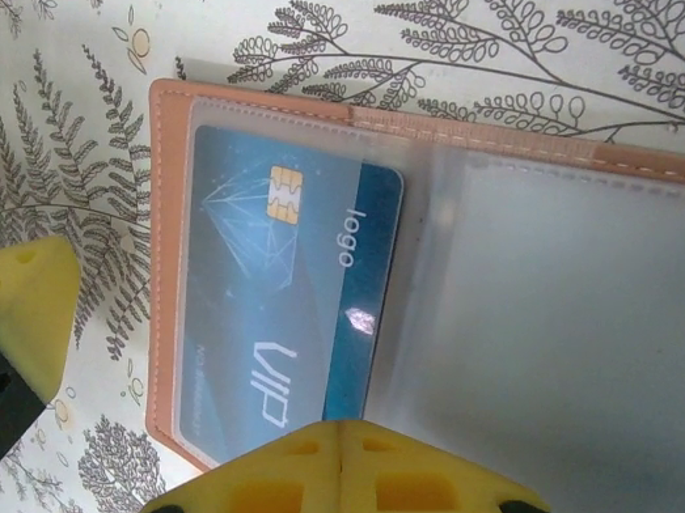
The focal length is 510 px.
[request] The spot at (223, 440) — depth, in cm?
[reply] About 14.0 cm.
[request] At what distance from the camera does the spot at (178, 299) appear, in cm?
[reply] About 14.2 cm.
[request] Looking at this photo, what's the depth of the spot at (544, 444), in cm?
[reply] About 9.2 cm.
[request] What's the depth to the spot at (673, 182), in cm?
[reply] About 7.6 cm.
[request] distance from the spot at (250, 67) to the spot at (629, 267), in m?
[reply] About 0.088 m.
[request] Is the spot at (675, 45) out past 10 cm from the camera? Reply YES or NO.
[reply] NO.
